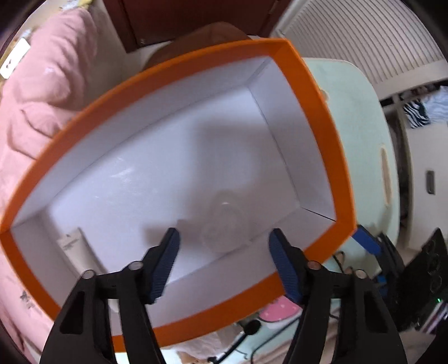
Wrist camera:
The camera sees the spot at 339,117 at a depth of 15.9 centimetres.
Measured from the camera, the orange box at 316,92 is 7.4 centimetres away.
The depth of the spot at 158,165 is 12.6 centimetres.
